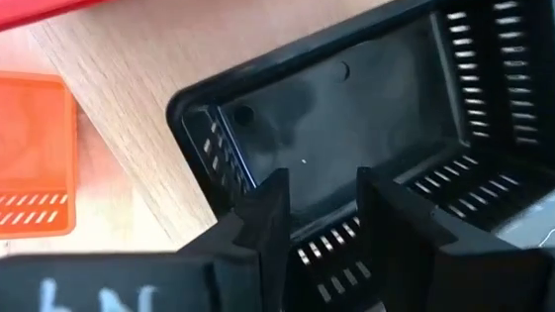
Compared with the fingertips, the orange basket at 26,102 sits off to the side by 217 millimetres to the left.
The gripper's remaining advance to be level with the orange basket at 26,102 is 143 millimetres.
